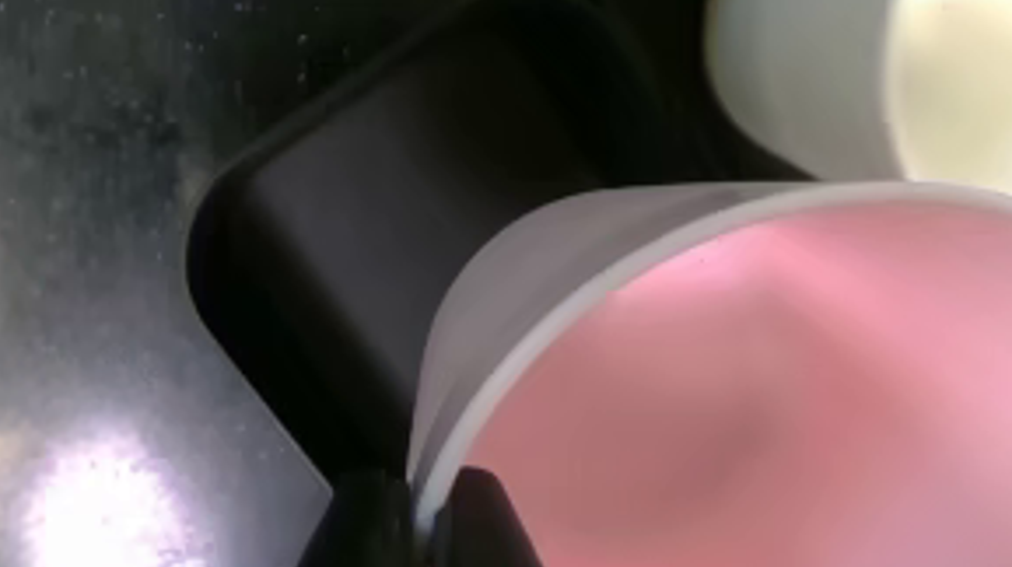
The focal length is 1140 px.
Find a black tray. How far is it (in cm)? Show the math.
Location: (502, 117)
Edges: (247, 377), (635, 54)
Span in pixels = sqrt((635 - 247)^2 + (377 - 54)^2) = 505 px
True span: about 10.1 cm
Depth = focal length * true span / span in pixels = 1140 * 10.1 / 505 = 22.8 cm
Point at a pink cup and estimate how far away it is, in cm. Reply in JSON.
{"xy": [891, 449], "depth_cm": 14.1}
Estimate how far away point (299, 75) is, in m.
0.226
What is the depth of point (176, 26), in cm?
22.1
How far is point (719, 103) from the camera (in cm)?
22.7
